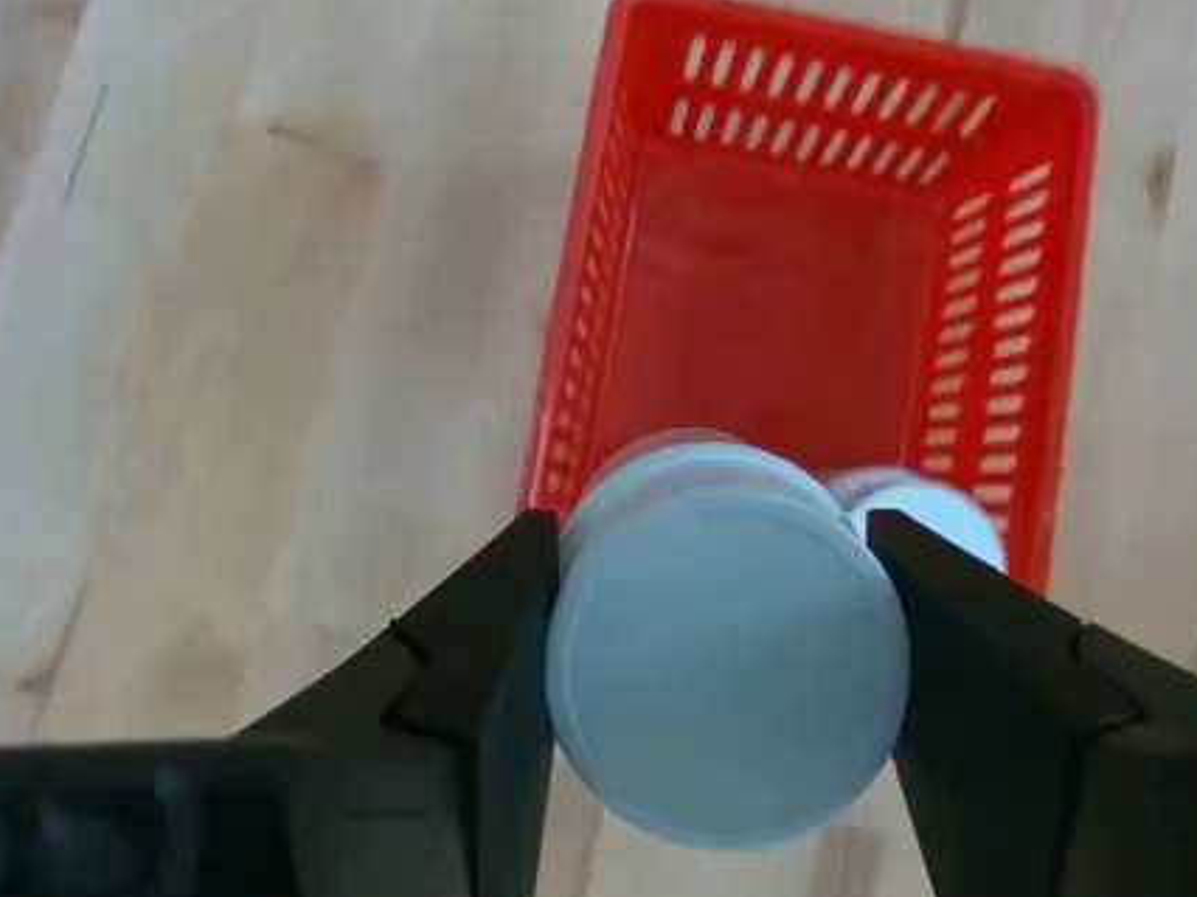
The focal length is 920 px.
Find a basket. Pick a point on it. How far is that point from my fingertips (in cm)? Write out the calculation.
Where the fingertips would meet: at (728, 565), depth ≈ 10.9 cm
Basket: at (821, 282), depth ≈ 25.3 cm
Ahead = object depth - fingertip depth = 25.3 - 10.9 = 14.4 cm
Right of the fingertips ≈ 4.0 cm
Down from the fingertips ≈ -5.3 cm
Distance = sqrt(ahead^2 + right^2 + down^2) = sqrt(14.4^2 + 4.0^2 + (-5.3)^2) = 15.9 cm
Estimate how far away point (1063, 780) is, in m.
0.061
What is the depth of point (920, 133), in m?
0.231
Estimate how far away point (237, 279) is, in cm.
24.3
